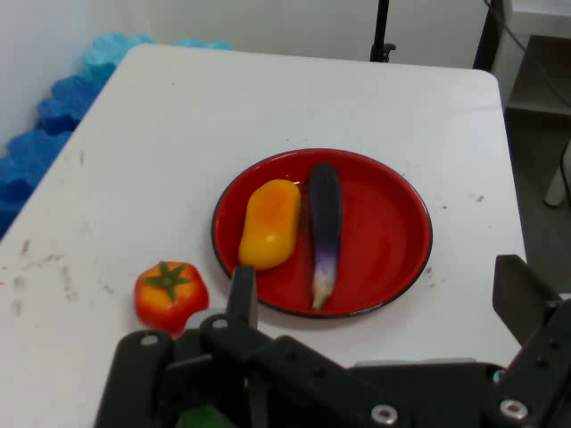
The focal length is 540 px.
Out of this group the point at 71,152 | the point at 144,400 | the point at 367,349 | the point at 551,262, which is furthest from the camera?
the point at 551,262

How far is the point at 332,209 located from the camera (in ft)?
1.933

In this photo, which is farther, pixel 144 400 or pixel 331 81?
pixel 331 81

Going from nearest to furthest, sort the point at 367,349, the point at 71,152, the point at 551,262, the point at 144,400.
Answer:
1. the point at 144,400
2. the point at 367,349
3. the point at 71,152
4. the point at 551,262

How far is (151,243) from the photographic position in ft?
2.004

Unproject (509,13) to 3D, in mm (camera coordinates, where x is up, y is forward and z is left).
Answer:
(419, 1142, -469)

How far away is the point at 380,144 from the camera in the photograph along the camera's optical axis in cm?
72.8

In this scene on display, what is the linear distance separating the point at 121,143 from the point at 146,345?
64.7cm

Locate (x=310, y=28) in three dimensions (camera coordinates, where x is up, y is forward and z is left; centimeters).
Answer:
(40.0, 116.7, -5.1)

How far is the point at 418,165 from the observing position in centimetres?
69.6

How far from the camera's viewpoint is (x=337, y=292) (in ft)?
1.809

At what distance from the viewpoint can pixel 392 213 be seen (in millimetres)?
626

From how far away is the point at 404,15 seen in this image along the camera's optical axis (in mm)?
1148

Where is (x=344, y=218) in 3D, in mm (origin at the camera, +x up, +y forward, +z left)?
(-5, 626, -68)

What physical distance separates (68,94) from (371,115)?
500mm

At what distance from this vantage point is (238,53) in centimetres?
88.3

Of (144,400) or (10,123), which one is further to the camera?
(10,123)

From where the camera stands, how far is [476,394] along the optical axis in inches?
4.26

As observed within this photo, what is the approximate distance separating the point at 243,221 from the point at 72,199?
0.213 meters

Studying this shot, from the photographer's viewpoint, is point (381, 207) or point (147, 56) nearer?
point (381, 207)

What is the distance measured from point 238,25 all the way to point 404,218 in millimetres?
745

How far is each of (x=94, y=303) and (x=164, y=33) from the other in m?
0.827

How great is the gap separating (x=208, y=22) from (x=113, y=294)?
79.7 centimetres
